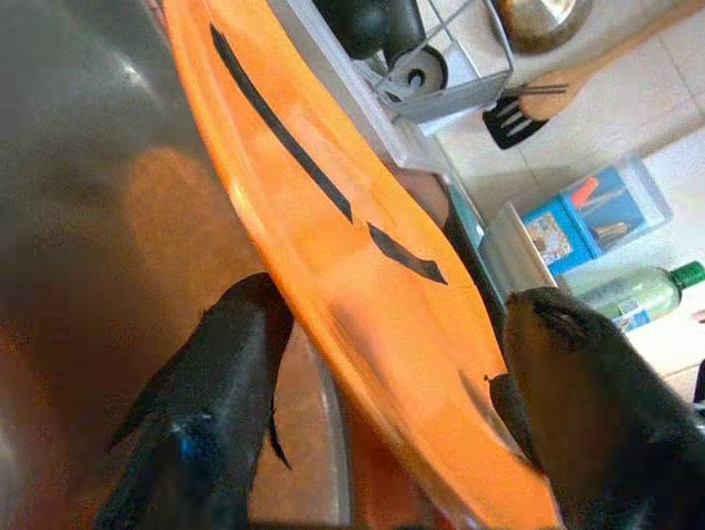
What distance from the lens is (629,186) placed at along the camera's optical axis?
618mm

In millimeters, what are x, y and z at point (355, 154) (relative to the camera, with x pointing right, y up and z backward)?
(1, 55, -225)

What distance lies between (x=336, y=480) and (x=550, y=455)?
69 millimetres

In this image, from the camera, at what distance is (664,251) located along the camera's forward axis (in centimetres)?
65.5

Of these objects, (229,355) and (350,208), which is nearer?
(229,355)

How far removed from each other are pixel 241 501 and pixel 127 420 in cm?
2.3

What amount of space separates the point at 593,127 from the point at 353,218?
2.052 ft

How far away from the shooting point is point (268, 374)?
7.8 cm

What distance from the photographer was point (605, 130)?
0.645m

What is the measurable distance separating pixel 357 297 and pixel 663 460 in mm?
79

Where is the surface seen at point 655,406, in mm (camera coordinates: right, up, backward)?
(42, -20, -61)

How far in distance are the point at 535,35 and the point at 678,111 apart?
222 millimetres

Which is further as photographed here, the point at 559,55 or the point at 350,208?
the point at 559,55

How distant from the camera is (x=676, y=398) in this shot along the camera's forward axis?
0.063 meters

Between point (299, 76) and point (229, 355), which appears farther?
point (299, 76)

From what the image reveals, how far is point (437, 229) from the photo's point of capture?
0.908 feet

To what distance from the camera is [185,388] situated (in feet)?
0.208

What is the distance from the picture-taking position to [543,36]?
0.623 meters

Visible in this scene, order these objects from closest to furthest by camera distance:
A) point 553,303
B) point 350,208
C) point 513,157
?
point 553,303 < point 350,208 < point 513,157

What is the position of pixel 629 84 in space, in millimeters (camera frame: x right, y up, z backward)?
(385, 251, -616)

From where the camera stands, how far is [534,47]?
639 millimetres

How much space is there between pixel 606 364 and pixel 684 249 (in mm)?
729

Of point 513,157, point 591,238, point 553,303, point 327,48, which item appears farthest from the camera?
point 513,157
